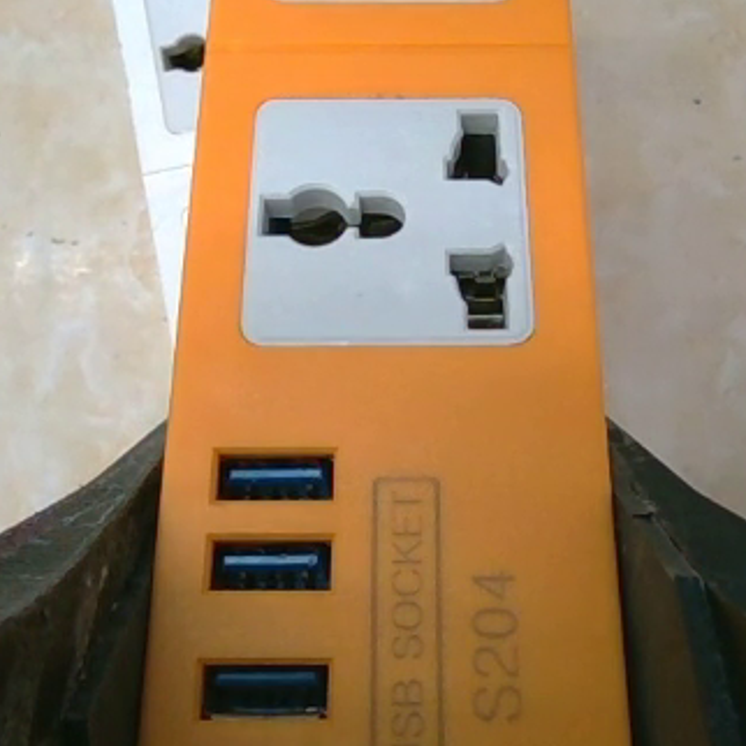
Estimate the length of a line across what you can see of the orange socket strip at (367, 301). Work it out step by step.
Actual size ≈ 4.8 cm
Opposite edges: (181, 301), (594, 301)
Size in pixels = 594 − 181 = 413 px
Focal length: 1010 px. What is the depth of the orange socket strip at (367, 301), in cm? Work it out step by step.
Depth = focal length × actual size ÷ size in pixels = 1010 × 4.8 ÷ 413 = 11.7 cm
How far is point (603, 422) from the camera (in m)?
0.11
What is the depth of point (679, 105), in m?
0.24
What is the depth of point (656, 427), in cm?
23.5
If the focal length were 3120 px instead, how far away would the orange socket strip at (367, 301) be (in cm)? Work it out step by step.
Depth = focal length × actual size ÷ size in pixels = 3120 × 4.8 ÷ 413 = 36.3 cm
